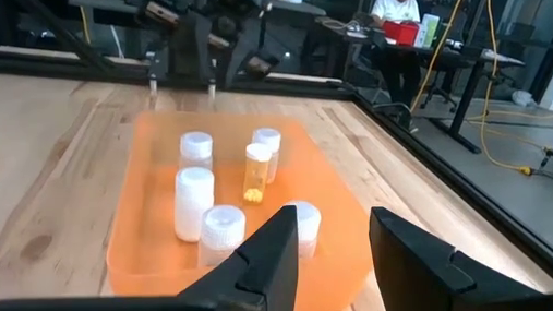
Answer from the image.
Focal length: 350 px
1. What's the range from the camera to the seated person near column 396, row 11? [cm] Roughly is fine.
Roughly 270 centimeters.
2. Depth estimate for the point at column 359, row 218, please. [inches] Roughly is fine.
It's about 12 inches away.
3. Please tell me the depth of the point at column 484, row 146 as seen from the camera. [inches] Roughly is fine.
Close to 114 inches.
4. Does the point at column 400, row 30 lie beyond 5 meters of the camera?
nope
